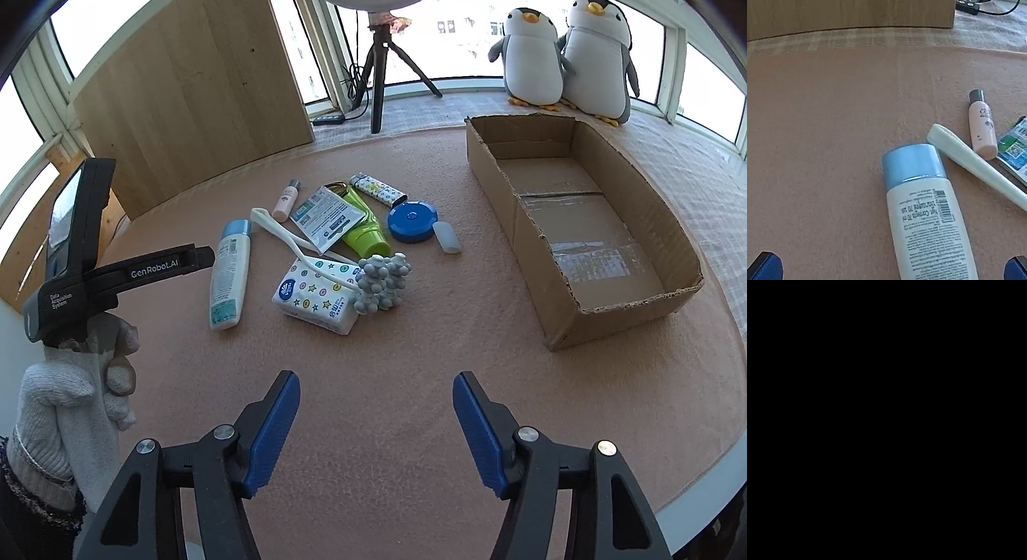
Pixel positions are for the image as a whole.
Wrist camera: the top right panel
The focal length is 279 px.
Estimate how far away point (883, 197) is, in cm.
22.3
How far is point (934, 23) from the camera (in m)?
0.353
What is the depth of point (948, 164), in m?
0.238
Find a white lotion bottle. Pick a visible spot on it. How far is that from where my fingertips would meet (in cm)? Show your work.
Where the fingertips would meet: at (892, 246), depth: about 13.1 cm
White lotion bottle: at (930, 251), depth: about 17.0 cm
Forward = object depth - fingertip depth = 17.0 - 13.1 = 3.9 cm
Right of the fingertips: about 2.4 cm
Down from the fingertips: about 1.4 cm
Straight-line distance = sqrt(forward^2 + right^2 + down^2) = sqrt(3.9^2 + 2.4^2 + 1.4^2) = 4.8 cm
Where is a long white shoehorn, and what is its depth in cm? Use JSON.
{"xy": [1018, 201], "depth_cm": 20.1}
